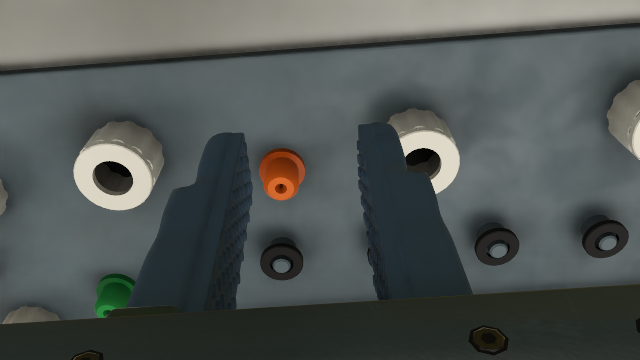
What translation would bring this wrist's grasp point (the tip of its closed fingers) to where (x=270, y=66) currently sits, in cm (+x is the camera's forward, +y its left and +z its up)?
(10.9, 1.9, 4.8)

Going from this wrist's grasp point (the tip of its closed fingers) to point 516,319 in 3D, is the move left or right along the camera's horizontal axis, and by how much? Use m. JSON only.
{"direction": "right", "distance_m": 0.030}

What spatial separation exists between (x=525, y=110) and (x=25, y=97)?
0.815 feet

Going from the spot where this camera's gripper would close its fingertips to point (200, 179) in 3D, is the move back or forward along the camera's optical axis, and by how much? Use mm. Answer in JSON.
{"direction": "back", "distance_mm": 27}

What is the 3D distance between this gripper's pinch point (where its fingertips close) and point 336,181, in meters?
0.142

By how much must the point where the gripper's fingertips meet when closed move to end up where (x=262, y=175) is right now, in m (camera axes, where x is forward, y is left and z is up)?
(0.134, 0.026, -0.004)

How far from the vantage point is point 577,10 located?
27.0cm

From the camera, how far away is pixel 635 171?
0.306m

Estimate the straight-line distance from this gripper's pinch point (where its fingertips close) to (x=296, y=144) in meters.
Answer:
0.131

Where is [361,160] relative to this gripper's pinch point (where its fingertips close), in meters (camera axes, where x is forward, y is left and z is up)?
(-0.020, -0.015, -0.001)

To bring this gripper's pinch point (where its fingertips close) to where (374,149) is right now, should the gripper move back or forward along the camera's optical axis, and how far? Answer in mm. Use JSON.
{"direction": "back", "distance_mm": 20}

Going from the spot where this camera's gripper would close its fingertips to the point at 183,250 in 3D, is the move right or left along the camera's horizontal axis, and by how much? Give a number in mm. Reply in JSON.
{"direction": "left", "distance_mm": 22}

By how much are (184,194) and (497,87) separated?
19.8cm

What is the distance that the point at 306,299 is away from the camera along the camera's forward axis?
34.7 cm

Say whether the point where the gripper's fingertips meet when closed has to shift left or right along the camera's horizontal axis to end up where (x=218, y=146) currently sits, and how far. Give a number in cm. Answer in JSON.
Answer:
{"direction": "left", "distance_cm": 2.2}

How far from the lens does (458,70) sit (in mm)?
275

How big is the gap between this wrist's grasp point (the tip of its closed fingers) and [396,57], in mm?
127

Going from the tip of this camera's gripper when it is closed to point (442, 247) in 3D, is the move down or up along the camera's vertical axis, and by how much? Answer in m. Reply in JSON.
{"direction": "down", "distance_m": 0.019}

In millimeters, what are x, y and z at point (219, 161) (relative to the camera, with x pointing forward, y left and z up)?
(143, 25, 5)

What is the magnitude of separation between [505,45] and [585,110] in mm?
58
